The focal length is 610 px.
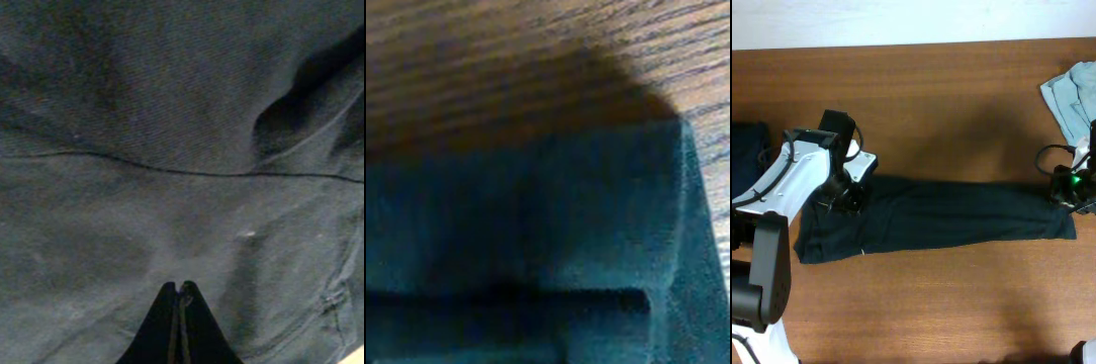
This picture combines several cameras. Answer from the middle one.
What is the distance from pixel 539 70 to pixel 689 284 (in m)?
0.04

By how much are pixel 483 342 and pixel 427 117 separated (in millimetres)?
41

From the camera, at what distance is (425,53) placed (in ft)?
0.34

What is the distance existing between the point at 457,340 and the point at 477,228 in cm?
2.0

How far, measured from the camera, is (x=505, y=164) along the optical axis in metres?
0.11

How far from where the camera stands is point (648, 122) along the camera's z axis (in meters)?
0.10

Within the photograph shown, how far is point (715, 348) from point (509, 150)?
5.0 cm

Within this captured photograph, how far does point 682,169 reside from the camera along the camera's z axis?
0.10m

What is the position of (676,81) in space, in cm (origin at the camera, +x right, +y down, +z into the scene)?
(2.0, -1.6, 10.2)

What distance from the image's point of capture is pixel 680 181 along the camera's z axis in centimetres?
10.0

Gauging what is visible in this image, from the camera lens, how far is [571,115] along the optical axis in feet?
0.35

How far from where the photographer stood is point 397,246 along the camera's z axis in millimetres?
107

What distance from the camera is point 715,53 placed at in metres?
0.10

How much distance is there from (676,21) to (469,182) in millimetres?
43

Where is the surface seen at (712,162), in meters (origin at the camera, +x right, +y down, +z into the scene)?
(0.027, -0.003, 0.106)

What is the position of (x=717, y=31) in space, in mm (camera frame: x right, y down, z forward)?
(26, -24, 99)

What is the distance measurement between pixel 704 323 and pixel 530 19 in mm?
60

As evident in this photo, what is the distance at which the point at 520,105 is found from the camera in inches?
4.17
